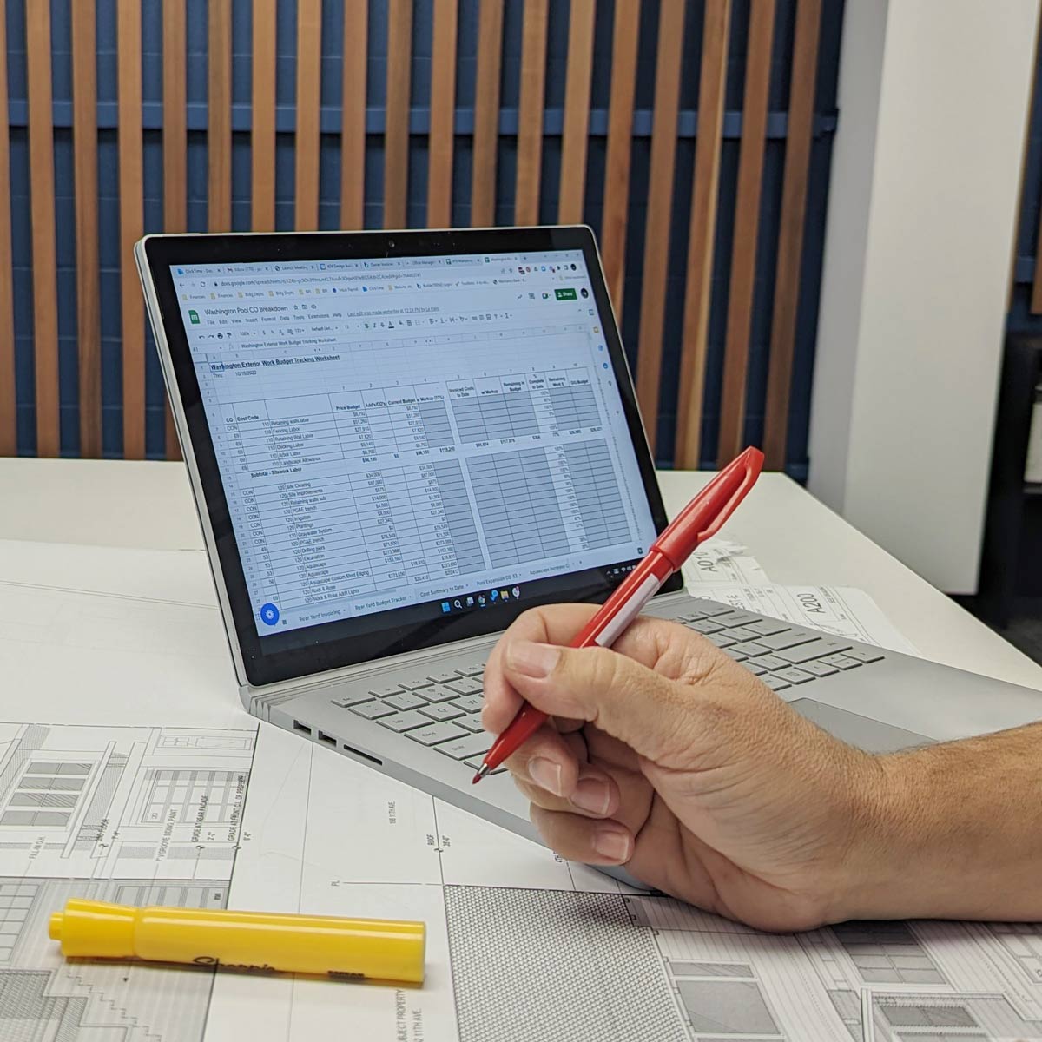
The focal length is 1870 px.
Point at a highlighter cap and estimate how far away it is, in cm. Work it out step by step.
Pixel: (94, 928)
Edge pixels: (48, 924), (132, 933)
Size in the image = sqrt((132 - 48)**2 + (933 - 924)**2) = 84 px
Physical size ~ 2.7 cm
Distance from the camera = focal length * physical size / size in the image = 1870 * 2.7 / 84 = 60.1 cm
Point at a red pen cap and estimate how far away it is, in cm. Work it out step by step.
Pixel: (709, 507)
Edge pixels: (666, 556), (761, 452)
Size in the image = sqrt((761 - 666)**2 + (556 - 452)**2) = 141 px
Physical size ~ 5.0 cm
Distance from the camera = focal length * physical size / size in the image = 1870 * 5.0 / 141 = 66.3 cm
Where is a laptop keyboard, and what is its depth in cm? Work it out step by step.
Pixel: (459, 689)
Edge pixels: (339, 705), (880, 651)
Size in the image = sqrt((880 - 339)**2 + (705 - 651)**2) = 544 px
Physical size ~ 23.8 cm
Distance from the camera = focal length * physical size / size in the image = 1870 * 23.8 / 544 = 81.8 cm
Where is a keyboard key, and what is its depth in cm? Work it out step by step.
Pixel: (813, 650)
Edge pixels: (778, 656), (849, 644)
Size in the image = sqrt((849 - 778)**2 + (656 - 644)**2) = 72 px
Physical size ~ 3.4 cm
Distance from the camera = focal length * physical size / size in the image = 1870 * 3.4 / 72 = 88.3 cm
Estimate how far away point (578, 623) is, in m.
0.652
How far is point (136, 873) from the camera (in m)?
0.647
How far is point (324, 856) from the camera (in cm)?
67.1
